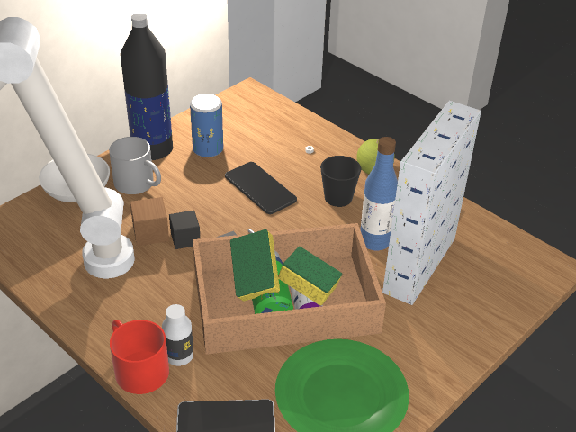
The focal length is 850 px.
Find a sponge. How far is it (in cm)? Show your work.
Pixel: (254, 265)
Edges: (250, 234), (258, 295)
Span in the image = √((258 − 250)² + (295 − 234)²) = 62 px
Actual span ≈ 11.0 cm
Distance from the camera = focal length × actual span ÷ span in the image = 850 × 11.0 ÷ 62 = 150.8 cm
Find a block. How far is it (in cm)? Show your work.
Pixel: (184, 229)
Edges: (182, 213), (187, 246)
Span in the image = √((187 − 182)² + (246 − 213)²) = 33 px
Actual span ≈ 6.4 cm
Distance from the camera = focal length × actual span ÷ span in the image = 850 × 6.4 ÷ 33 = 164.8 cm
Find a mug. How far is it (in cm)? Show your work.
Pixel: (139, 347)
Edges: (135, 320), (143, 393)
Span in the image = √((143 − 135)² + (393 − 320)²) = 73 px
Actual span ≈ 11.6 cm
Distance from the camera = focal length × actual span ÷ span in the image = 850 × 11.6 ÷ 73 = 135.1 cm
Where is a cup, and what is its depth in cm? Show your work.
Pixel: (339, 171)
Edges: (340, 156), (340, 206)
Span in the image = 206 − 156 = 50 px
Actual span ≈ 10.1 cm
Distance from the camera = focal length × actual span ÷ span in the image = 850 × 10.1 ÷ 50 = 171.7 cm
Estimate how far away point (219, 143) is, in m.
1.798
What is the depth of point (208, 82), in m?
2.088
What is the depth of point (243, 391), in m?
1.356
